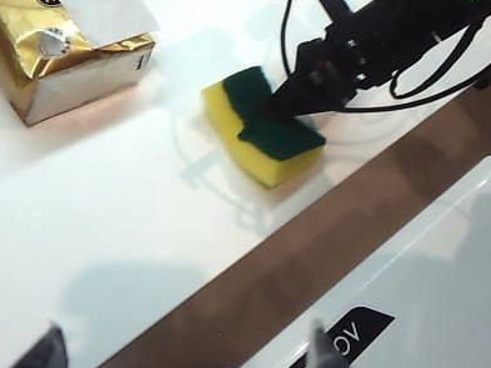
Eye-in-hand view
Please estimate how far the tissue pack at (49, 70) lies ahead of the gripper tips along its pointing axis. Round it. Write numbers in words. eleven inches
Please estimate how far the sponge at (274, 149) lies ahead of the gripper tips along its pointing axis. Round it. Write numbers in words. thirteen inches
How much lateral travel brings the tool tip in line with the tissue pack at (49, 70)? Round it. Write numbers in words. left five inches
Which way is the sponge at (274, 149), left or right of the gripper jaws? right
